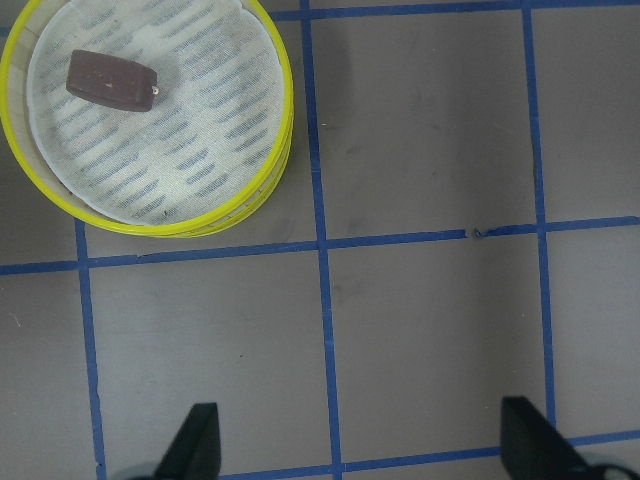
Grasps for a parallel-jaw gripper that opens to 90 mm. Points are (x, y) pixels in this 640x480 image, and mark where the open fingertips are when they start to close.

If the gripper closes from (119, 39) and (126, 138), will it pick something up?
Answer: Yes

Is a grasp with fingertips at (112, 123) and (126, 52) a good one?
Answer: Yes

